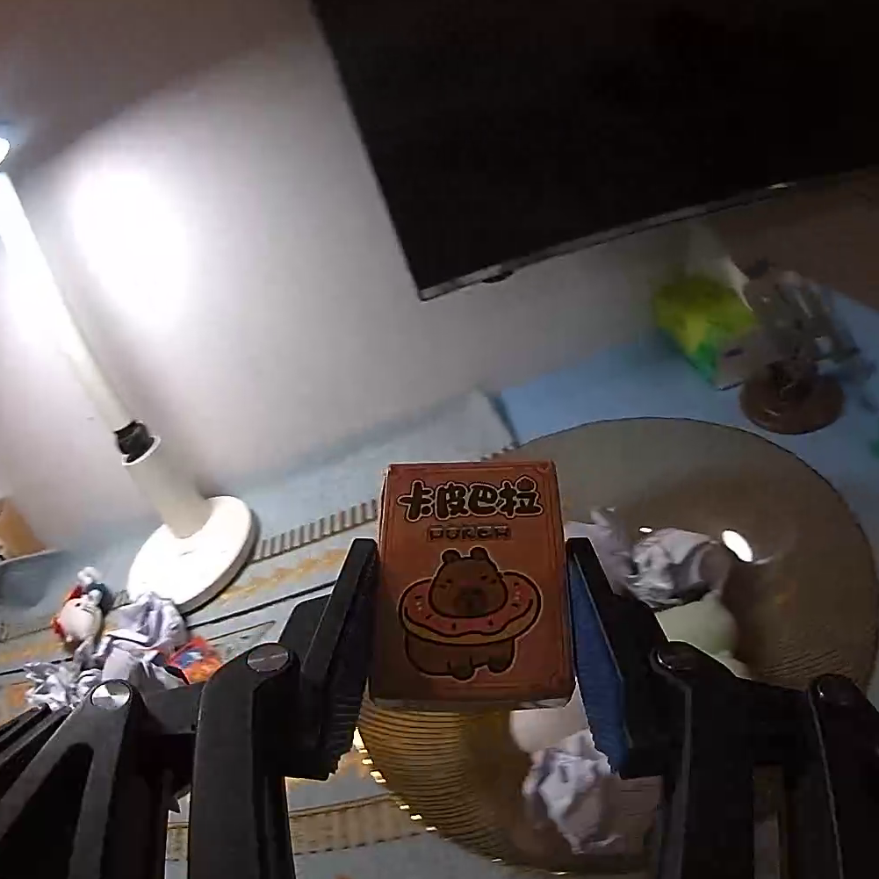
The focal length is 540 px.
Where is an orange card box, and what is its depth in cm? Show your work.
Location: (471, 595)
Endpoints: (378, 586), (565, 582)
Size in the image = sqrt((565 - 378)^2 + (586 - 582)^2) = 187 px
True size: about 3.8 cm
Distance from the camera = focal length * true size / size in the image = 540 * 3.8 / 187 = 11.0 cm
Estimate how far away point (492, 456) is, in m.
0.484
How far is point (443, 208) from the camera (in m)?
0.369
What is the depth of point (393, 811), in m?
0.238
